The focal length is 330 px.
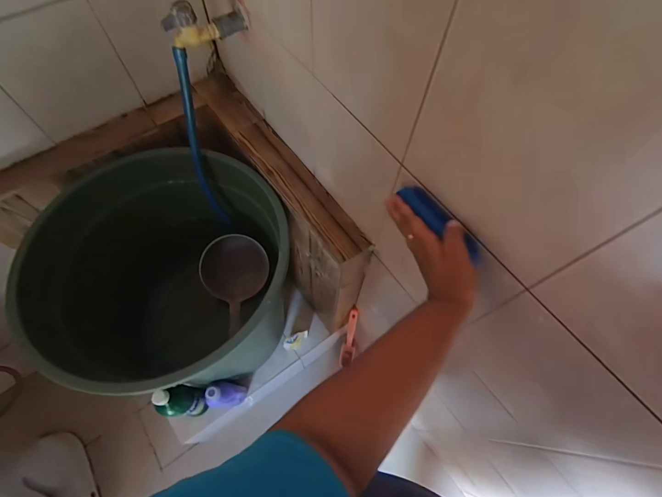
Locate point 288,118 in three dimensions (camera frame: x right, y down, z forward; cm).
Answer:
(-8.6, -26.2, 66.7)

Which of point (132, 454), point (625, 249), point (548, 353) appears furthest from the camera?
point (132, 454)

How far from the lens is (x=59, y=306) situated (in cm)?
70.5

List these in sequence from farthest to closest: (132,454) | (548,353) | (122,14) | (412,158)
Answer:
(132,454) > (548,353) > (122,14) > (412,158)

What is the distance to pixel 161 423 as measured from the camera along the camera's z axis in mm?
1160

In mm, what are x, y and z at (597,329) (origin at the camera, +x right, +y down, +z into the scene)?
(246, 75, 306)

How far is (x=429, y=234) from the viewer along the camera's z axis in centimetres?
37.5

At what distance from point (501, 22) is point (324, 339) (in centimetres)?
96.4

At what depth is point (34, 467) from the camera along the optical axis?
1012 millimetres

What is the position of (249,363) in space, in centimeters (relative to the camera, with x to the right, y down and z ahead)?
(-22.3, 31.3, 89.9)

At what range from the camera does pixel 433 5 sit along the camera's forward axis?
26.9 cm

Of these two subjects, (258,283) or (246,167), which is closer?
(246,167)

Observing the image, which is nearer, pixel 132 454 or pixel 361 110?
pixel 361 110

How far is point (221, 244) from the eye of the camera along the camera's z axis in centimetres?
82.6

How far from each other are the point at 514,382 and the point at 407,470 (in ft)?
1.95

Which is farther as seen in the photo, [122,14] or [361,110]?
[122,14]

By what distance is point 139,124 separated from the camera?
31.54 inches

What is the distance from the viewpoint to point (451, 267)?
0.35m

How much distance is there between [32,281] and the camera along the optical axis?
615mm

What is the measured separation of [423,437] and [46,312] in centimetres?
110.8

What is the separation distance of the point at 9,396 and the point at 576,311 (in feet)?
5.12

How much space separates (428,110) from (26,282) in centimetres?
72.9

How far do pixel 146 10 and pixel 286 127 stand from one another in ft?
1.15
